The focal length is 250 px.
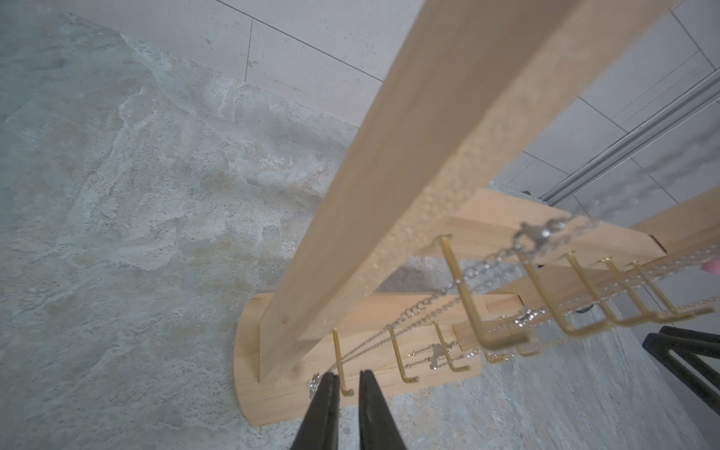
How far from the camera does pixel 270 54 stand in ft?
1.21

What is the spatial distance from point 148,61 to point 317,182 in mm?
236

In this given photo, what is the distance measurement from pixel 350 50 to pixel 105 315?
0.42 metres

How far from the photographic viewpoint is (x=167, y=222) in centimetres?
21.3

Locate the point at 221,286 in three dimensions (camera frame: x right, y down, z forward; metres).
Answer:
(-0.104, 0.039, 0.205)

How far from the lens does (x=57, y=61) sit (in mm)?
246

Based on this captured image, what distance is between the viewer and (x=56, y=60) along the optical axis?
246mm

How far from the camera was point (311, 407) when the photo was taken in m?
0.07

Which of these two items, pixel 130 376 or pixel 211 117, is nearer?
pixel 130 376

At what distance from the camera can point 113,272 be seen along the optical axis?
179mm

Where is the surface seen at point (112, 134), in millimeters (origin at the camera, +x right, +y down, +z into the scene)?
(-218, -88, 232)

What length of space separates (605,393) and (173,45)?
0.74 meters

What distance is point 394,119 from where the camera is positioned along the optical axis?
0.180 feet

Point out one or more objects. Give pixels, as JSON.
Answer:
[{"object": "low hook", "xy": [338, 357]}]

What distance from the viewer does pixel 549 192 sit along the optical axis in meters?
0.68

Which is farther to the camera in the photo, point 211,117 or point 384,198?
point 211,117

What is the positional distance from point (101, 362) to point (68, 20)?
36.0 centimetres
